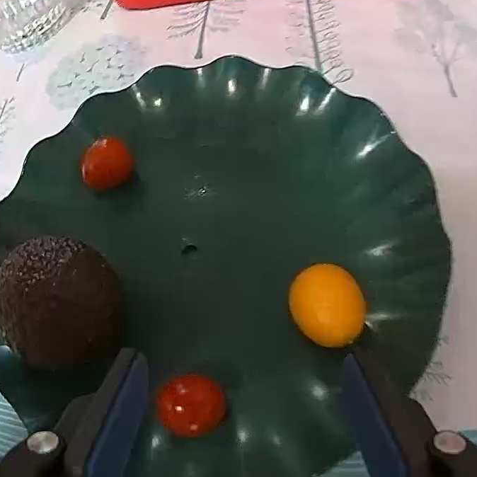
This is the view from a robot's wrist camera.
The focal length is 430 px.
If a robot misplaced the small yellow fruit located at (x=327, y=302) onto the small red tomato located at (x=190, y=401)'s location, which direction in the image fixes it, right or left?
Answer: right
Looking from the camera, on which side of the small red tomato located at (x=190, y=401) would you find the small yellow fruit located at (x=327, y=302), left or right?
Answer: right
